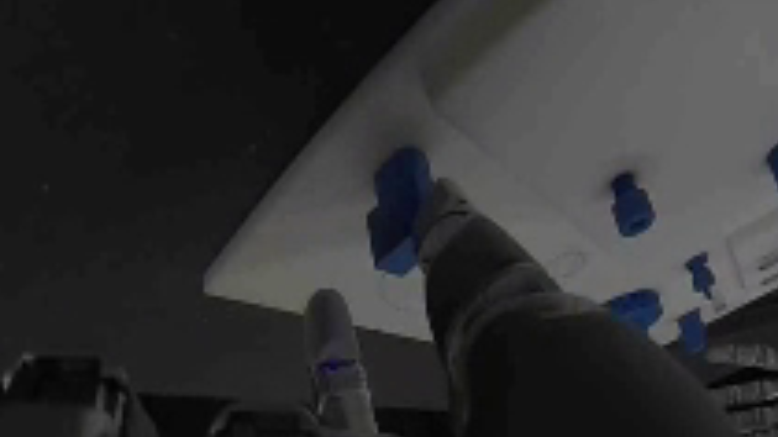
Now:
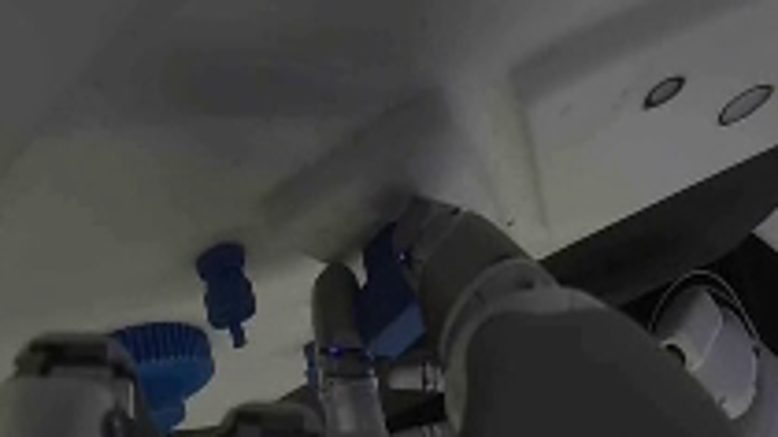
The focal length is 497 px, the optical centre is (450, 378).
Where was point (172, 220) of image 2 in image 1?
[702, 240]
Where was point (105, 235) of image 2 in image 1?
[680, 243]
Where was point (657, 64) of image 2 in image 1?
out of view
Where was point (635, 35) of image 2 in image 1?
out of view
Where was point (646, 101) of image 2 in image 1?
out of view
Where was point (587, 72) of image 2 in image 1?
out of view
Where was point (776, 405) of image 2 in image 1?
out of view
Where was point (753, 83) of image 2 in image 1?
out of view
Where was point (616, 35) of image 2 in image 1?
out of view
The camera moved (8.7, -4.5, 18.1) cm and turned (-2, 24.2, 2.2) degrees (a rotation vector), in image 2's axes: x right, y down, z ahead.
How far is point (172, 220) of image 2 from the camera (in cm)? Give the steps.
Match in image 1: (702, 240)
Lens distortion: too large to triangulate
Estimated depth ≈ 10.3 cm
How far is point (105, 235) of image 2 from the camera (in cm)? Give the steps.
Match in image 1: (680, 243)
Lens distortion: too large to triangulate
Estimated depth ≈ 9.4 cm
